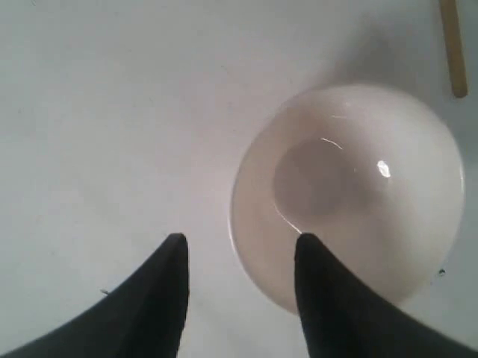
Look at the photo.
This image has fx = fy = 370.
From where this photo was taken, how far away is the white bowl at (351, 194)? Approximately 0.21 meters
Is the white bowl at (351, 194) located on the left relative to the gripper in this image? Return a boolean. False
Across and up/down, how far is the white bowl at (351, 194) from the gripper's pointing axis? 0.06 meters right, 0.02 meters down
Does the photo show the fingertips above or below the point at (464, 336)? Above
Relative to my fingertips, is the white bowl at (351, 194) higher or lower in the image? Higher
